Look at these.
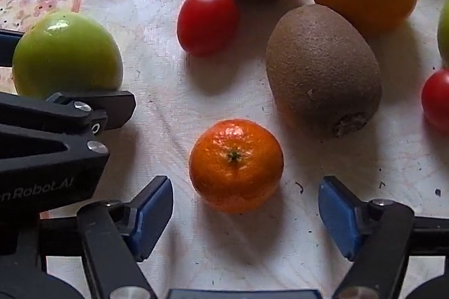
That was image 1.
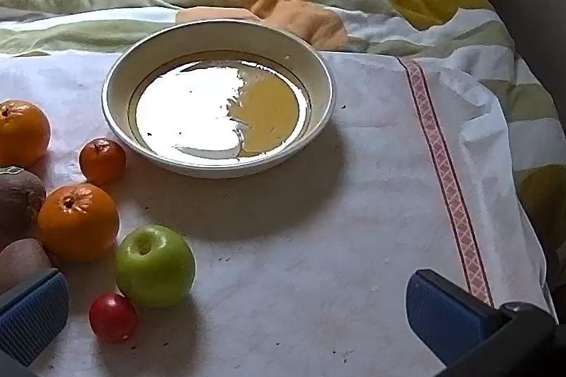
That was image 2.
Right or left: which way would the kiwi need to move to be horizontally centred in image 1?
left
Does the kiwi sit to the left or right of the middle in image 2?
left
